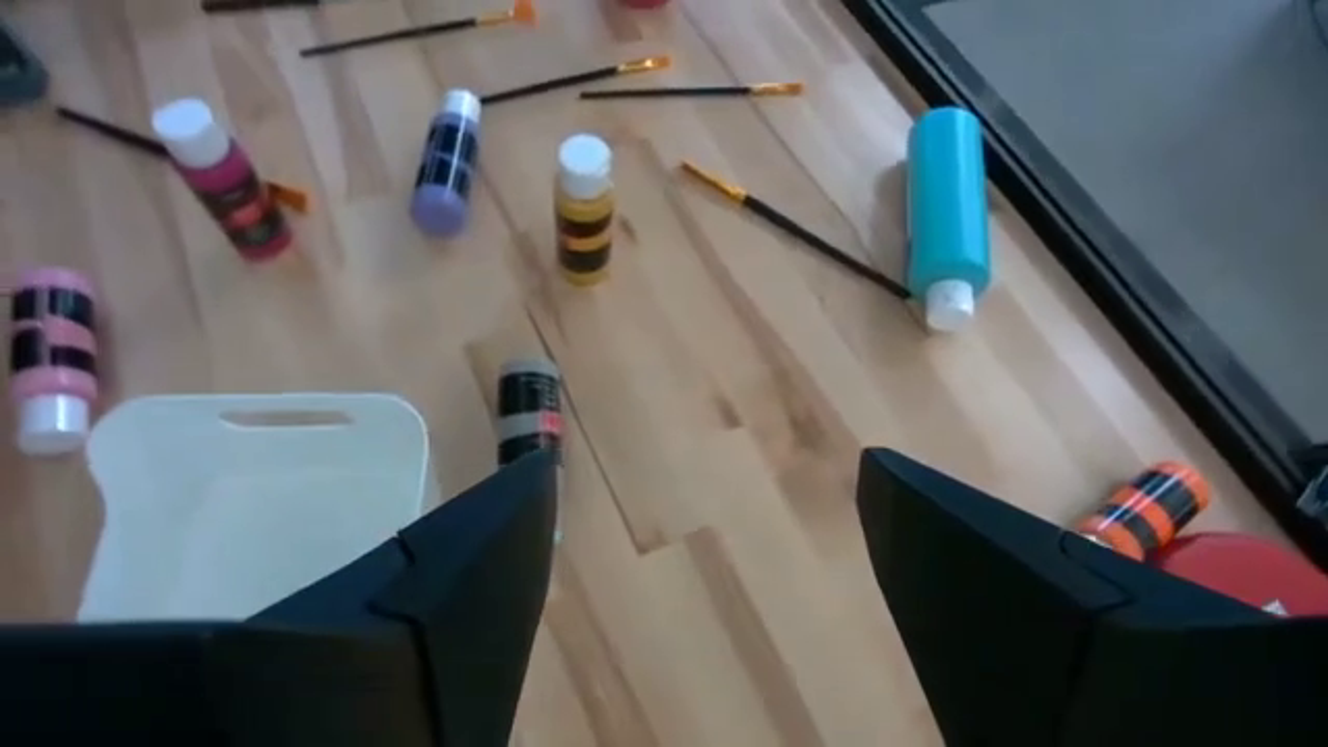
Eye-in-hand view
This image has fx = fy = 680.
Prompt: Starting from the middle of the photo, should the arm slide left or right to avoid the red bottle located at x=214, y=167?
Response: Right.

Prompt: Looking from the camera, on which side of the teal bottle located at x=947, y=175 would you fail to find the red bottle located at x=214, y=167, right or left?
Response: Right.

